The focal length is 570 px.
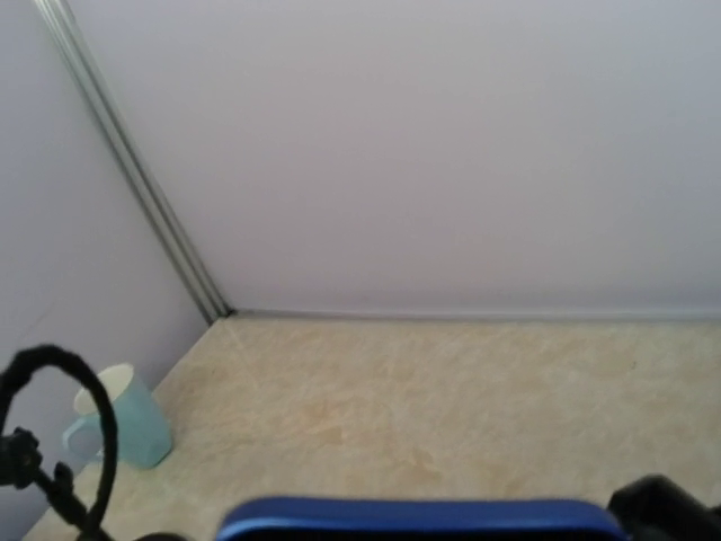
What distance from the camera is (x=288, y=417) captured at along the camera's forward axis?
64.6 centimetres

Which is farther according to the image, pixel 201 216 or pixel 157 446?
pixel 201 216

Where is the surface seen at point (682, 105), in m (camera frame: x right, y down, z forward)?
(0.291, -0.147, 0.458)

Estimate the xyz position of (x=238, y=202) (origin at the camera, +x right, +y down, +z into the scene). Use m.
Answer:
(-0.163, -0.095, 0.790)

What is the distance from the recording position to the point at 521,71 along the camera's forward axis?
1.678ft

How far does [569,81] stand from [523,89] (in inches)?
1.77

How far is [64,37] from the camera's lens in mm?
718

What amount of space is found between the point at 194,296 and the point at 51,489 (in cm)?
52.5

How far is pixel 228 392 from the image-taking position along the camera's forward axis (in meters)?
0.731

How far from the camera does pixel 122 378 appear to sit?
25.63 inches

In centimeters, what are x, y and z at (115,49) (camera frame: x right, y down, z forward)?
(-32.7, -30.3, 72.1)

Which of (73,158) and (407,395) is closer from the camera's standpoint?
(407,395)

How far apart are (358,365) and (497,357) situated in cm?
16.9

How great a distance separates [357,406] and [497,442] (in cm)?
17.1

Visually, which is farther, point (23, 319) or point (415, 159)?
point (23, 319)

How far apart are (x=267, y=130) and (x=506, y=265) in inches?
12.97

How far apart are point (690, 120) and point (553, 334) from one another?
0.262 metres

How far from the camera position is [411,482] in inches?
19.98

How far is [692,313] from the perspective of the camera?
1.830 ft

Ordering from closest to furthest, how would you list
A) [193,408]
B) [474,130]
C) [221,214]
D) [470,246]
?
[474,130]
[470,246]
[193,408]
[221,214]

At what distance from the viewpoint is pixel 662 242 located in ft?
1.779

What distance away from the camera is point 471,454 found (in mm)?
510

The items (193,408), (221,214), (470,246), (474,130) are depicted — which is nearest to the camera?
(474,130)
